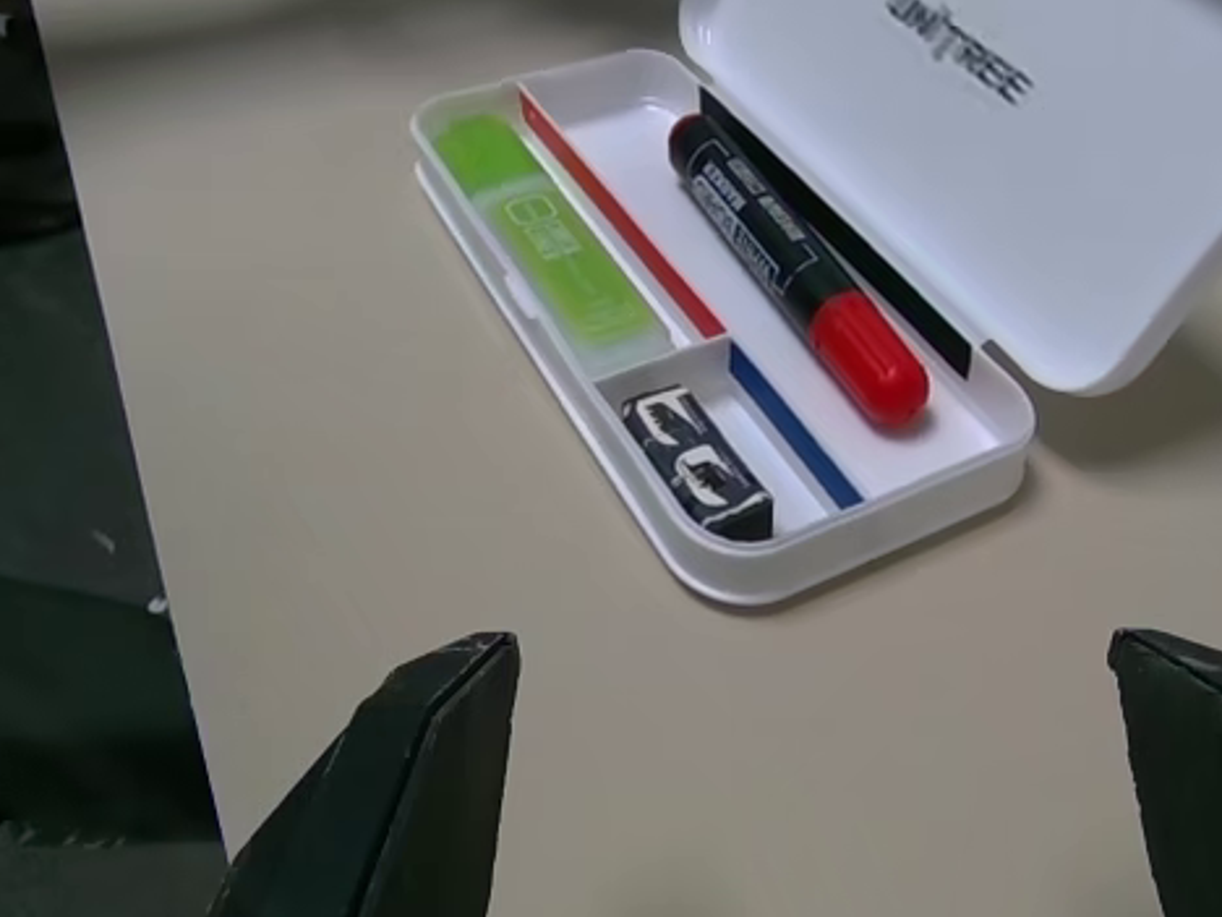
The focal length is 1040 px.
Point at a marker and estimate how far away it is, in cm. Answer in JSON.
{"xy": [876, 369], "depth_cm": 22.8}
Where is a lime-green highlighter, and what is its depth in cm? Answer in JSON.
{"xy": [609, 325], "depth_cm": 24.0}
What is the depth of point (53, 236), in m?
1.624
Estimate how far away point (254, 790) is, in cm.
17.5
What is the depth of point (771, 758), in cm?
18.2
